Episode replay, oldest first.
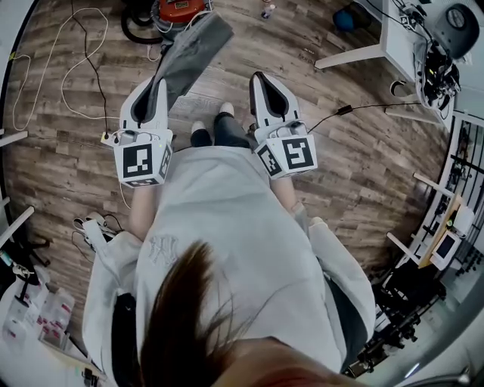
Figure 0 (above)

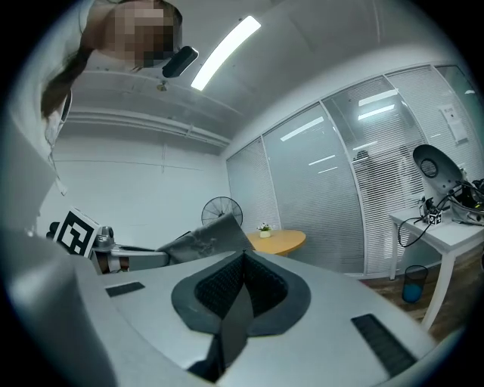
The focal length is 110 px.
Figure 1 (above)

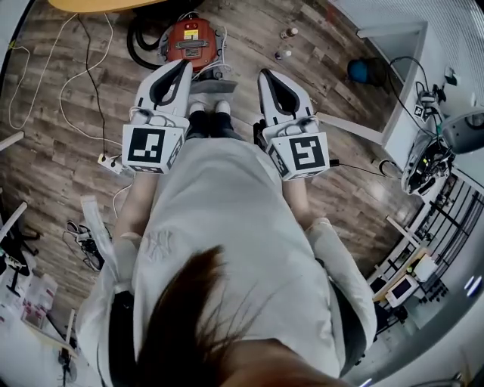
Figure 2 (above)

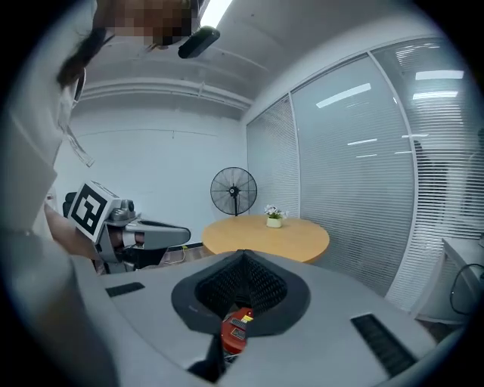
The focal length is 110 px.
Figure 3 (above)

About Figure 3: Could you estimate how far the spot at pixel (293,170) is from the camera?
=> Approx. 1.29 meters.
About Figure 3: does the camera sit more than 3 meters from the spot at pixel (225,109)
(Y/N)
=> N.
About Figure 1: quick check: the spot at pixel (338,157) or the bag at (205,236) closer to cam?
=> The bag at (205,236).
